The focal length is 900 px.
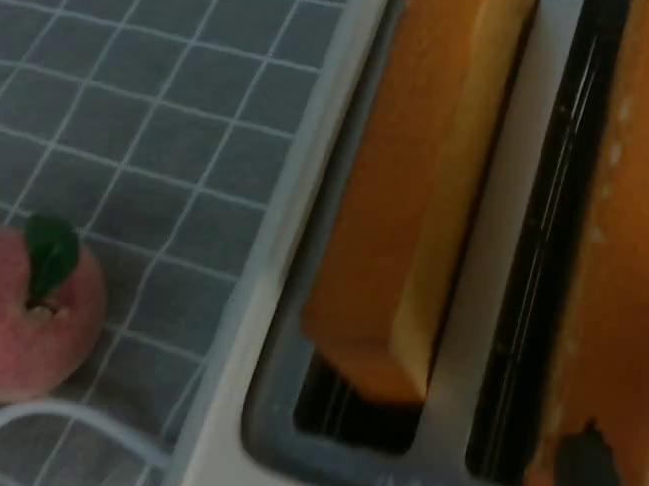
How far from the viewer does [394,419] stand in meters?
0.198

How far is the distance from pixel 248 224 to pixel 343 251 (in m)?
0.282

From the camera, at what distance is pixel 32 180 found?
512 mm

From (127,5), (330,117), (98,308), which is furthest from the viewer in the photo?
(127,5)

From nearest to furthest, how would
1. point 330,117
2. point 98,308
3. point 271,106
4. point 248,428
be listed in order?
point 248,428, point 330,117, point 98,308, point 271,106

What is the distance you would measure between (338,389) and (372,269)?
0.141 feet

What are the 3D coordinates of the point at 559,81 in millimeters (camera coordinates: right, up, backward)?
(57, 39, -218)

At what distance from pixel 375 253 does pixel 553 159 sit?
0.065 metres

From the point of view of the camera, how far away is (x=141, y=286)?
457 millimetres

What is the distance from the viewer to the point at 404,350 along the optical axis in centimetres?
17.2

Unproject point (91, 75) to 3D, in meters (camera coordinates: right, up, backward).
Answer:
(-0.134, 0.097, -0.537)

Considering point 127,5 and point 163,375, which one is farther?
point 127,5

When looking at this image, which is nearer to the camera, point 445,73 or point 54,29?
point 445,73

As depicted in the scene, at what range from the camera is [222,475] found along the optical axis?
0.648 feet

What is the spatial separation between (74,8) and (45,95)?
0.211 ft

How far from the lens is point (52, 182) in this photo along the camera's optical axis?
0.507m

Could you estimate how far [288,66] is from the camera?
1.611 feet

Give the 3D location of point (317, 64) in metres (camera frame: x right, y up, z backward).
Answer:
(-0.004, 0.095, -0.484)

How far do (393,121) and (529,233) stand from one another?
0.046 m

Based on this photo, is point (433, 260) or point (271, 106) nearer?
point (433, 260)

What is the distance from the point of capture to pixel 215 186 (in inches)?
18.49

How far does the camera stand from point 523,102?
218mm

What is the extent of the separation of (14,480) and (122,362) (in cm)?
7.3
